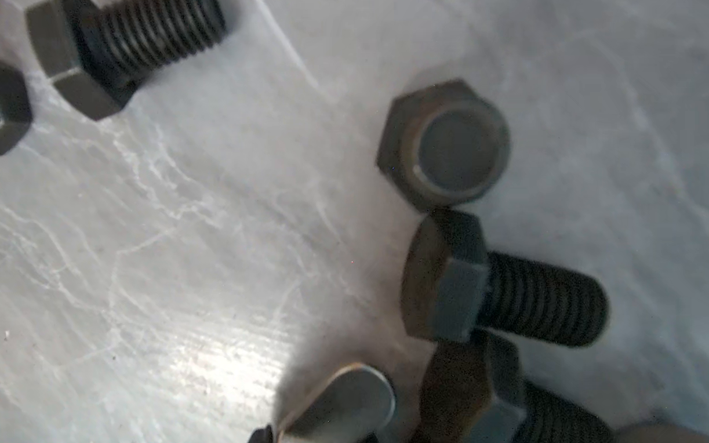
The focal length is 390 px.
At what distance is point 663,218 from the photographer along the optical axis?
0.268 feet

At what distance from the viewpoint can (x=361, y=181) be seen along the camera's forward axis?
8.6 centimetres

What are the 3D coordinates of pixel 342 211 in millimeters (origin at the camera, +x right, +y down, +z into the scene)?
(-3, -2, 88)

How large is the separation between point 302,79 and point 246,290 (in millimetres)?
48

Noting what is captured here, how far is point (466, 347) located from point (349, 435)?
0.03 meters

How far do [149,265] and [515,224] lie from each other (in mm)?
87

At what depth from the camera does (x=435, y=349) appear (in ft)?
0.29

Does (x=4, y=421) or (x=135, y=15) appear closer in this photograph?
(x=135, y=15)

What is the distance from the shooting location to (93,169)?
0.09m

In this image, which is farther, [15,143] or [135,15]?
[15,143]

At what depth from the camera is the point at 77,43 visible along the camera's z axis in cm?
6.8

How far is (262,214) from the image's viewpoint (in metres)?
0.09

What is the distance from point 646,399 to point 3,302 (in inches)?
6.43

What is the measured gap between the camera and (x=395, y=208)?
86mm

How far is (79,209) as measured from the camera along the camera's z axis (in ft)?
0.31

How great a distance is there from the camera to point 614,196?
82mm

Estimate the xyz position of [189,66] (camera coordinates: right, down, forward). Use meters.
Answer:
(-0.038, -0.033, 0.086)

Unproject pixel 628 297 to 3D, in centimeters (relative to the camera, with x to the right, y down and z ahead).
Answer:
(5.4, 1.4, 8.5)

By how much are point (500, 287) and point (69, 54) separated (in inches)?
3.46

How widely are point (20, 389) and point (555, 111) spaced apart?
158 mm
